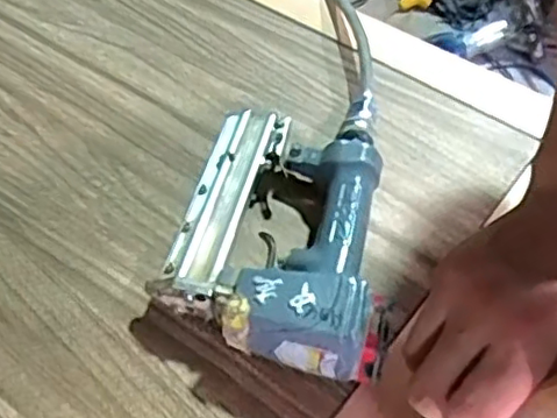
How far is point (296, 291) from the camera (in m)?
0.462
